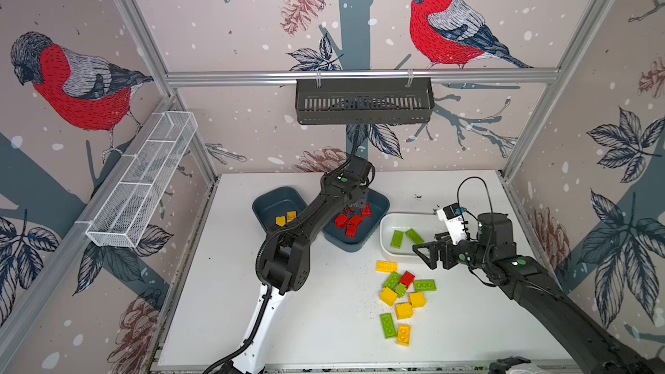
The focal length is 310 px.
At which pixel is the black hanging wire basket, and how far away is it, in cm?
(409, 99), 97.4 cm
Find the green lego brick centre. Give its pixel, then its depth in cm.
(392, 282), 94.1 cm
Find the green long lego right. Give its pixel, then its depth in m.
(421, 286), 0.935 m
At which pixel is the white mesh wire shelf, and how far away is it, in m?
(141, 187), 0.788 m
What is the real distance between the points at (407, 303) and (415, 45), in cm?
76.2
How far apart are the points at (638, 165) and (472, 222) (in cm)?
47.8
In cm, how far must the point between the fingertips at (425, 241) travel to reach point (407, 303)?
19.7
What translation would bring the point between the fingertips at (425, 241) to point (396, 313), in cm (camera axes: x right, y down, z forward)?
-6.8, 20.9, 5.3
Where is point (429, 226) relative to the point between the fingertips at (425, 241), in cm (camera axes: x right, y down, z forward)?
7.9, -2.2, 24.5
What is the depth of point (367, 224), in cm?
103.3
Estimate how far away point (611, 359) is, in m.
0.423
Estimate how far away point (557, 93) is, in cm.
99.3
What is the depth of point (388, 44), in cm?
92.6
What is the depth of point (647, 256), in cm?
68.1
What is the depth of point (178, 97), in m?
1.012
